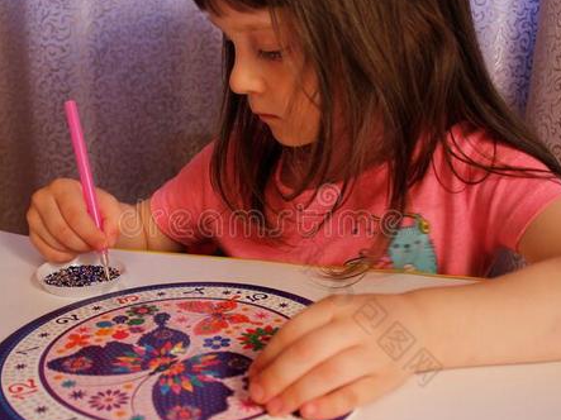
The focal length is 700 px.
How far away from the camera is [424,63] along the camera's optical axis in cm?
75

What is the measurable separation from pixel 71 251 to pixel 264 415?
355mm

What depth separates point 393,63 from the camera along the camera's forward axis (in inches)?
28.3

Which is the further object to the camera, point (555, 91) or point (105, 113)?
point (105, 113)

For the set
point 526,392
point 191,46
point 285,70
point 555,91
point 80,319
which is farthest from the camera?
point 191,46

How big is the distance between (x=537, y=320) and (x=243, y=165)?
0.48m

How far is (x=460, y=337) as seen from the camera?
1.60ft

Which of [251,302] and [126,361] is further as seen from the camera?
[251,302]

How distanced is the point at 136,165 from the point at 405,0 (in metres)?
0.67

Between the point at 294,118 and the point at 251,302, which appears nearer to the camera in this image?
the point at 251,302

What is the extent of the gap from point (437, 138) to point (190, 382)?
1.47ft

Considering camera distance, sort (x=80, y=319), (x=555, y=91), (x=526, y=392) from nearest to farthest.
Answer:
(x=526, y=392) → (x=80, y=319) → (x=555, y=91)

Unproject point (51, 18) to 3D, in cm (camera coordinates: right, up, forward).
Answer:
(-39, 32, 116)

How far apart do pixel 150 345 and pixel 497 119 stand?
47 cm

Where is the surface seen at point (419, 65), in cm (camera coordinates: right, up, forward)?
(15, 16, 75)

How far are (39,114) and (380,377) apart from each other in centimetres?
96

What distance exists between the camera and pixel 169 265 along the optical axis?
68 cm

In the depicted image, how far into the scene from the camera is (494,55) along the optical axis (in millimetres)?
1013

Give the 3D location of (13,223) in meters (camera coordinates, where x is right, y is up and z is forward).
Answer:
(-0.52, -0.03, 1.35)

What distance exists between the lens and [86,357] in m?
0.49

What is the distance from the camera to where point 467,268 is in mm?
824

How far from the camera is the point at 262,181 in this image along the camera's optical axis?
2.98 ft

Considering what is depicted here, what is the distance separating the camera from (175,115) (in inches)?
47.3
